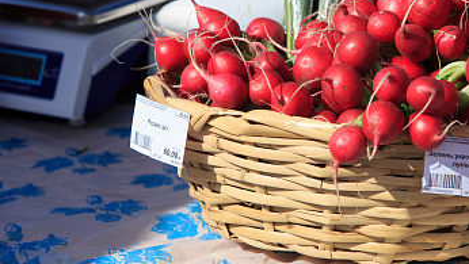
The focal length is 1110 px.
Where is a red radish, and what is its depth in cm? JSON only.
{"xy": [346, 146], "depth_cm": 72.8}
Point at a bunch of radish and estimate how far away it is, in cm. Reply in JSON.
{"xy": [377, 53], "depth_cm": 78.8}
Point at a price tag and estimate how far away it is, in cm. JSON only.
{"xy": [466, 168], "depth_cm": 75.5}
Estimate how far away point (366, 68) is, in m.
0.790
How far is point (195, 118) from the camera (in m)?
0.784
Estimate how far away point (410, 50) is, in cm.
79.3
